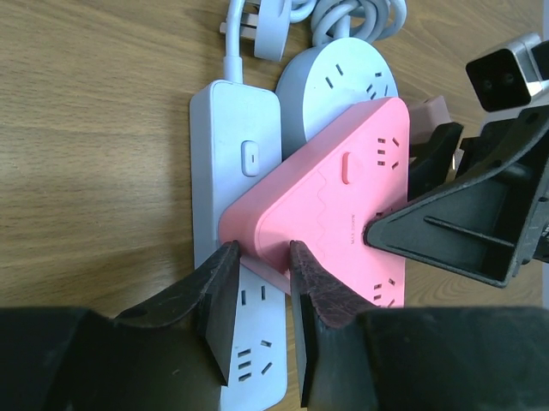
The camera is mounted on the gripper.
To make the pink power strip located at <346, 177> bump the white power strip located at <235, 117> by a sideways shove, should the shove go rightward or leftward, as the camera sees it? Answer: Leftward
If the robot exchanged the positions of the pink power strip located at <346, 177> and the white power strip located at <235, 117>, would the pink power strip located at <346, 177> appear on the left or right of the white power strip located at <235, 117>? Answer: Left
If pixels are streamed from the bottom row upward, does the pink power strip located at <346, 177> arrive before the white plug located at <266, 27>? Answer: Yes
